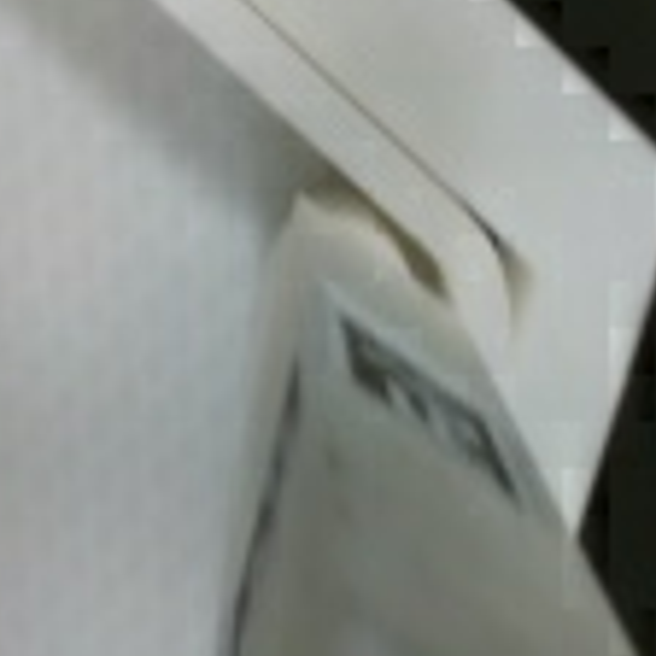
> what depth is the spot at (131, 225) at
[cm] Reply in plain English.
The distance between the lens and the spot at (131, 225) is 18.7 cm.
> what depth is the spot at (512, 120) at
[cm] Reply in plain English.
The distance between the lens and the spot at (512, 120) is 16.1 cm.
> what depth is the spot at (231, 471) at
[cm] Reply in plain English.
The distance between the lens and the spot at (231, 471) is 19.3 cm.
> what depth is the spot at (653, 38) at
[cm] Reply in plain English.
The distance between the lens and the spot at (653, 38) is 18.8 cm.
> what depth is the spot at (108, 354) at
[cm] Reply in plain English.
The distance between the lens and the spot at (108, 354) is 18.9 cm.
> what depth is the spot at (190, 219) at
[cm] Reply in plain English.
The distance between the lens and the spot at (190, 219) is 18.7 cm.
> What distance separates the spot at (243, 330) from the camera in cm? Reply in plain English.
Along the camera's viewing axis, the spot at (243, 330) is 19.0 cm out.
